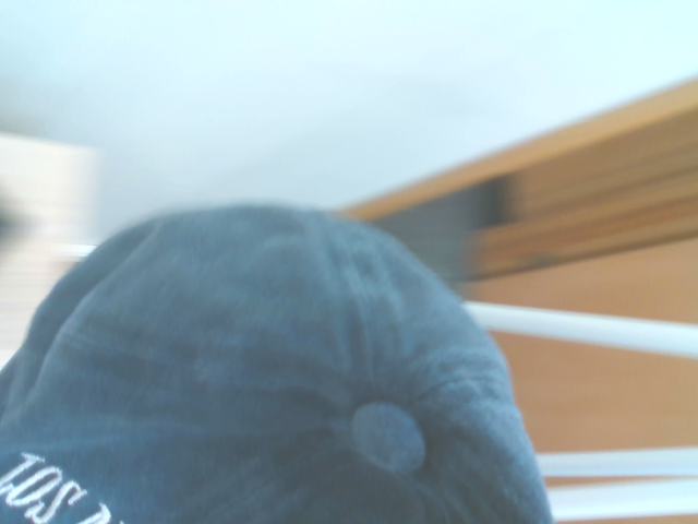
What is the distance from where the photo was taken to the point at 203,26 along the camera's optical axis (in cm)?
69.0

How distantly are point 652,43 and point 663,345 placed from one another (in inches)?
17.15

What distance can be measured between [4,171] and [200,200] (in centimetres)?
57.9

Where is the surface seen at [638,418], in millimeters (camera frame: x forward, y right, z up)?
(1857, 801, -453)

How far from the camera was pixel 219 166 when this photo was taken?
3.446ft

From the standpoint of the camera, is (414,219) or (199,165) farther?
(414,219)

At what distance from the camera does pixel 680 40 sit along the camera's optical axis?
0.74 meters

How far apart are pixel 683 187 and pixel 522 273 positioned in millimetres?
674

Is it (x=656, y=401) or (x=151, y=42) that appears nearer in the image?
(x=151, y=42)

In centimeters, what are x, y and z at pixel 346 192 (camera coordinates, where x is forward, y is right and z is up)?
(121.8, -0.8, 11.7)

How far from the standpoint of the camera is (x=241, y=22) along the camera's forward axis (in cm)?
68.7

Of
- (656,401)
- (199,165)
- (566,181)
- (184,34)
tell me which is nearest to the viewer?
(184,34)

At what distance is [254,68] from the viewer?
2.524ft

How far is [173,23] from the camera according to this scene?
68.1 cm

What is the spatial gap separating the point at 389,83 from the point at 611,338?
46.4 centimetres

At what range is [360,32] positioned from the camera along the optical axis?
0.72 metres

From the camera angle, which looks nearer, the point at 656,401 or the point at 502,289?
the point at 656,401

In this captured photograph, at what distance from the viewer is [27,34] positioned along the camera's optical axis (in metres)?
0.70

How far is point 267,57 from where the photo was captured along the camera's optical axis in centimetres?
75.1

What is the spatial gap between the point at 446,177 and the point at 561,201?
1.53 metres

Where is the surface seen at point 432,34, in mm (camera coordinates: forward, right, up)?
(736, 91, 245)

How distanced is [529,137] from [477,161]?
10.6 cm

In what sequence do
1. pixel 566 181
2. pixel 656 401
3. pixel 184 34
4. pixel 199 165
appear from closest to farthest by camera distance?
pixel 184 34
pixel 199 165
pixel 656 401
pixel 566 181
